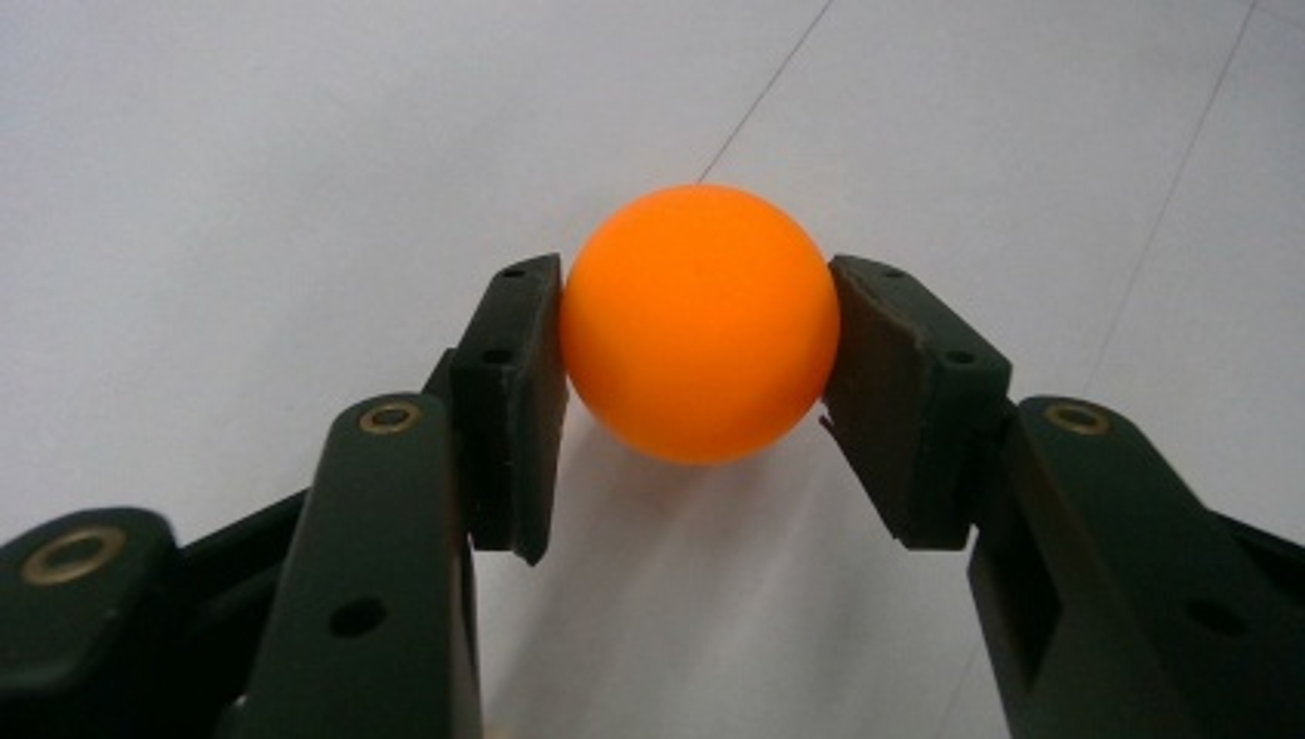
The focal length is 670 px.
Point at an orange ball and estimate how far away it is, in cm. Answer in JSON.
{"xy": [700, 300], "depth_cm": 9.0}
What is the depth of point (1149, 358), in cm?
14.0
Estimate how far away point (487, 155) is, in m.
0.148
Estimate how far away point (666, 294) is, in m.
0.090
